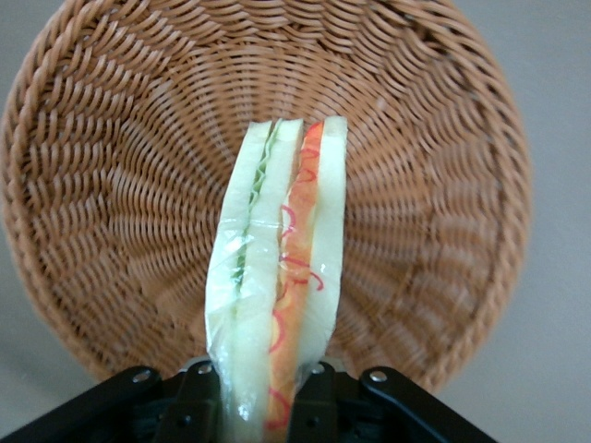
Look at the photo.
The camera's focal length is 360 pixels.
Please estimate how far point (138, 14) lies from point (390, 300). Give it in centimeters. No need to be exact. 23 centimeters
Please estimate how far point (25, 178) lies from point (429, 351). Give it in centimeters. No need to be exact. 26 centimeters
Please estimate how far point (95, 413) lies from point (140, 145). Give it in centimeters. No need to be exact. 18 centimeters
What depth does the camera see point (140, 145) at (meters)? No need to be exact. 0.23 meters
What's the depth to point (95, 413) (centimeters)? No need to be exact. 9 centimeters
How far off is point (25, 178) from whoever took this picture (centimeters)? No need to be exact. 20 centimeters
